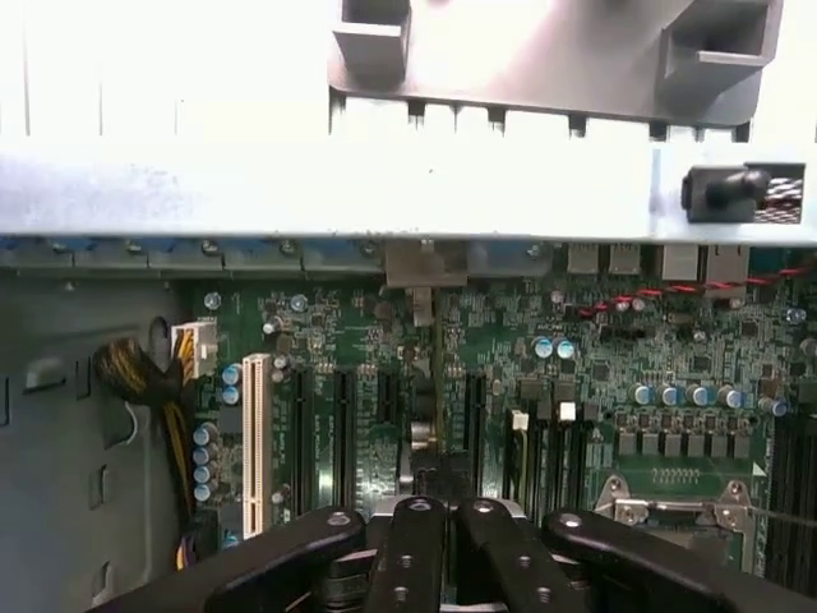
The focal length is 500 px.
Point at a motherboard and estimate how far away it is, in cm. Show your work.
Location: (617, 390)
Edge pixels: (197, 397), (804, 412)
Span in the image = √((804 − 197)² + (412 − 397)²) = 607 px
Real span ≈ 28.3 cm
Depth = focal length × real span / span in the image = 500 × 28.3 / 607 = 23.3 cm
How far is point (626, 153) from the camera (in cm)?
8.2
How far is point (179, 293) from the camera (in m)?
0.237
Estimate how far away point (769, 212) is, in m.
0.083
